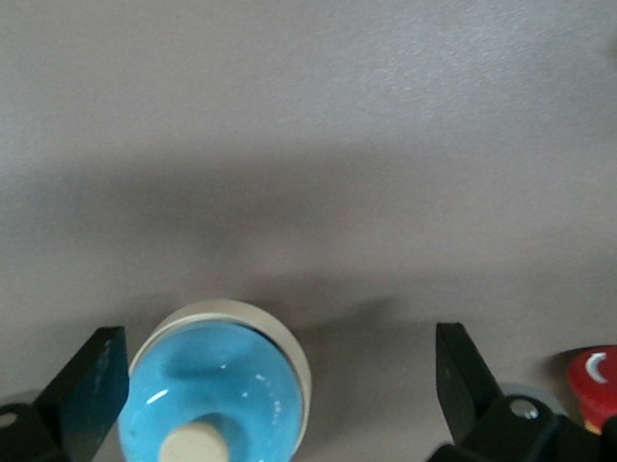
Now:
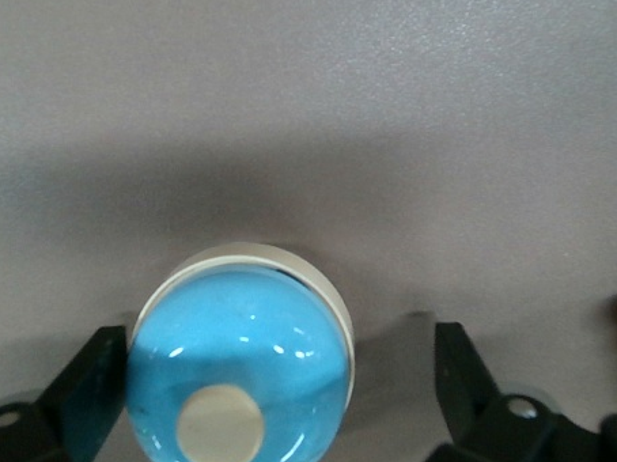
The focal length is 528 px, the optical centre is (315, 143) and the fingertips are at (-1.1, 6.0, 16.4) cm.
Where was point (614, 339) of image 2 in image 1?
[552, 390]
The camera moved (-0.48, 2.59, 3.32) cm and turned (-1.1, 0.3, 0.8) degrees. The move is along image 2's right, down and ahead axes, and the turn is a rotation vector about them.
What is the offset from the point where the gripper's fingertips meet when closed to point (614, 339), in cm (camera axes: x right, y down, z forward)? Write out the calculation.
In image 1: (552, 390)
Lens distortion: small
Corrected for the turn = (552, 390) rotated by (1.1, -0.3, -0.8) degrees = (550, 374)
Shift in x = 550 - 614 = -64 px
Pixels from centre = 550 - 315 = 235 px
Depth = (focal length * move right - pixels from centre * move ahead) / shift = (528 * (-0.48) - 235 * 3.32) / (-64) = (-253.44 - 780.2) / (-64) = -1033.64 / (-64) = 16.2 cm
Right of the camera = (x - centre x) * depth / focal length = (614 - 315) * 16.2 / 528 = 9.2 cm
Down from the camera = (y - centre y) * depth / focal length = (339 - 143) * 16.2 / 528 = 6.0 cm
From the fingertips = (right, down, depth) - fingertips = (9.2, 6.0, 16.2) - (-1.1, 6.0, 16.4) = (10.3, 0.0, -0.2) cm
Is that point where the fingertips would close? no
